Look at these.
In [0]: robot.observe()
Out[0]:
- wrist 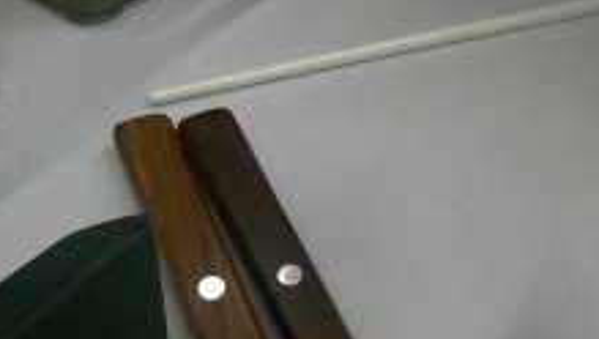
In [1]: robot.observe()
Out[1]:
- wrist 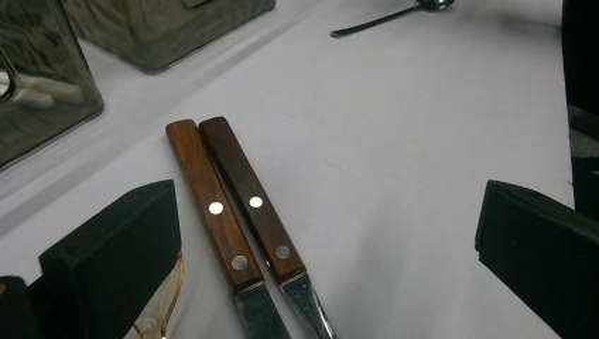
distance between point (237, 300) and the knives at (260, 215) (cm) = 3.6
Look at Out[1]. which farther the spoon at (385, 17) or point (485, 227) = spoon at (385, 17)
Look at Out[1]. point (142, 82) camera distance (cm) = 19.8
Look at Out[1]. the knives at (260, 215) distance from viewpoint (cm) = 13.7
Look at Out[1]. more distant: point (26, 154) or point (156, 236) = point (26, 154)
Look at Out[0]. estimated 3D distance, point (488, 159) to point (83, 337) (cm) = 14.0
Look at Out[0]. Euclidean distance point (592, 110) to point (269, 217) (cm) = 12.4
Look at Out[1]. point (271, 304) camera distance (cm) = 11.6
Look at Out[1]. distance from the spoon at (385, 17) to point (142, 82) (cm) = 23.2
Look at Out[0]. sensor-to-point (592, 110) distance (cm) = 19.8
